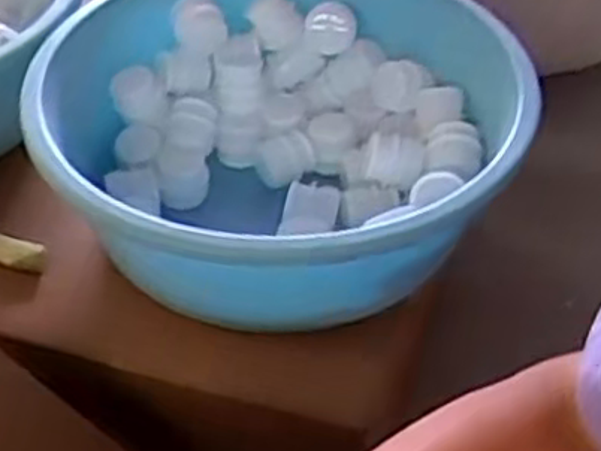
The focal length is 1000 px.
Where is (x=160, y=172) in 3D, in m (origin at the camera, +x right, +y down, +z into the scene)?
(-0.117, -0.045, 0.837)

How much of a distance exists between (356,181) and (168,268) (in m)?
0.235

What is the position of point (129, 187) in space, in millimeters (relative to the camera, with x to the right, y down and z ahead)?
(-142, -32, 829)

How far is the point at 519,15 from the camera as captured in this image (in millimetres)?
1510

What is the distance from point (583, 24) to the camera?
162.1 centimetres

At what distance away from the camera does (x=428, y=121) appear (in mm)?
879

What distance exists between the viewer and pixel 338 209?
0.828 m

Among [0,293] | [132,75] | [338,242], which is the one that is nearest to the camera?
[338,242]

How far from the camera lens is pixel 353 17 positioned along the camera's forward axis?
3.134 ft

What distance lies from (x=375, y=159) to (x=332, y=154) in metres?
0.070

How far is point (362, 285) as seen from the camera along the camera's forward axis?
27.05 inches

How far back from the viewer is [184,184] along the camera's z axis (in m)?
0.846

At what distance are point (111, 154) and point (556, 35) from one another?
94.9cm

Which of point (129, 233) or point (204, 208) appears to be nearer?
point (129, 233)

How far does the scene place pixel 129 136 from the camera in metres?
0.876

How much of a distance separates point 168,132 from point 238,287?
268mm

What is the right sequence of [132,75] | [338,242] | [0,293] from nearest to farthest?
1. [338,242]
2. [0,293]
3. [132,75]

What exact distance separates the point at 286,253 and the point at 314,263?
21mm

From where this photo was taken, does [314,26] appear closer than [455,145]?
No

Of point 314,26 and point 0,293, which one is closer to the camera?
point 0,293

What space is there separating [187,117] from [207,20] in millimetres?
96

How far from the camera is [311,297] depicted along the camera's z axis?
26.89 inches

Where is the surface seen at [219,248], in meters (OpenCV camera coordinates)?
(-0.051, 0.014, 0.626)
